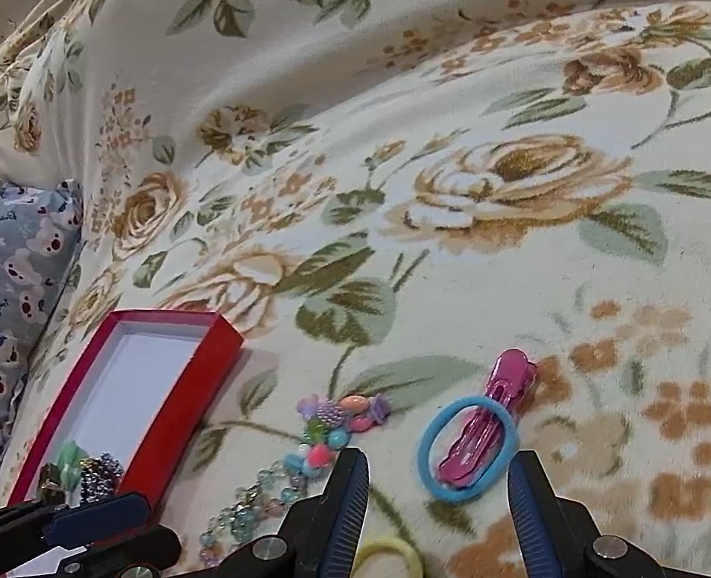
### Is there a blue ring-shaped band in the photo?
Yes, a blue ring-shaped band is visible.

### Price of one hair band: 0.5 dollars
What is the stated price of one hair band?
0.5 dollars

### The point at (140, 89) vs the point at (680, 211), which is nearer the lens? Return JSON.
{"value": "point at (680, 211)"}

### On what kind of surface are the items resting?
The items are resting on a cream-coloured fabric with a floral pattern.

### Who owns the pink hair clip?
The photo does not show who owns the pink hair clip.

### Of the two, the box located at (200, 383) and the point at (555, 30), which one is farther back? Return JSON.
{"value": "point at (555, 30)"}

